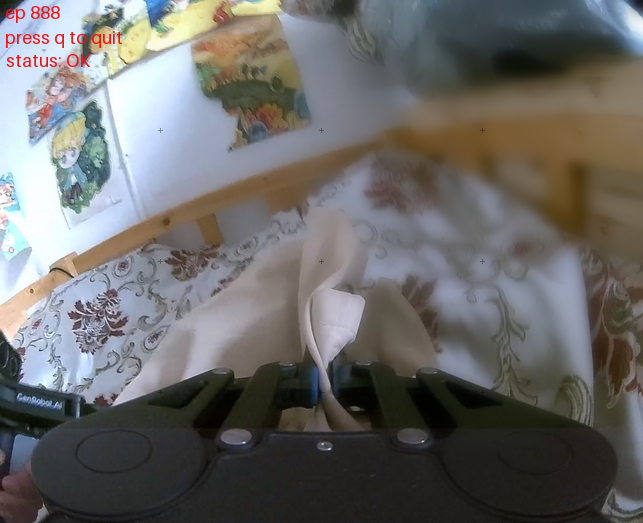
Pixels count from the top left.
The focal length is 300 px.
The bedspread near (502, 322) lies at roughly 195 millimeters from the camera.
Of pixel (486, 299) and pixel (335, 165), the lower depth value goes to pixel (486, 299).
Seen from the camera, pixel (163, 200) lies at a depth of 721 millimeters.
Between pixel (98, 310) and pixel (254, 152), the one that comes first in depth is pixel (98, 310).
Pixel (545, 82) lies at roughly 231 millimeters from the camera.
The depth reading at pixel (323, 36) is 619 millimeters.
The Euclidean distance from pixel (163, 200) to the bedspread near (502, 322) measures 820 millimeters.
